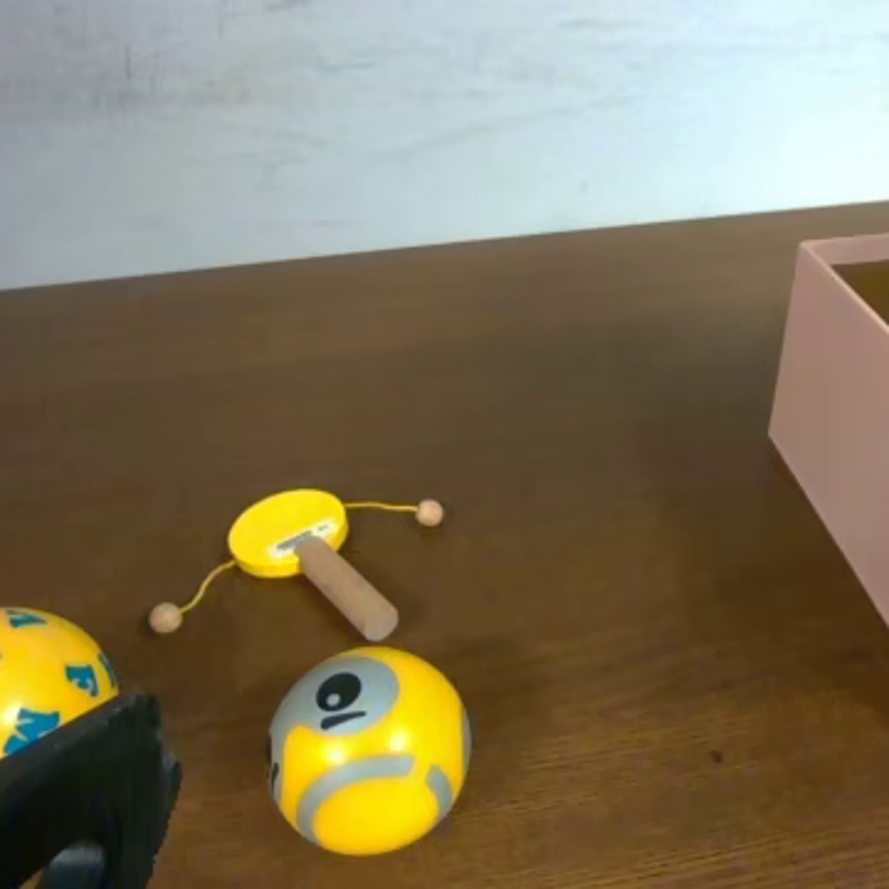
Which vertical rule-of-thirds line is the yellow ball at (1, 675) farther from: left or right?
Right
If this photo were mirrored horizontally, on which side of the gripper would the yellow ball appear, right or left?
Right
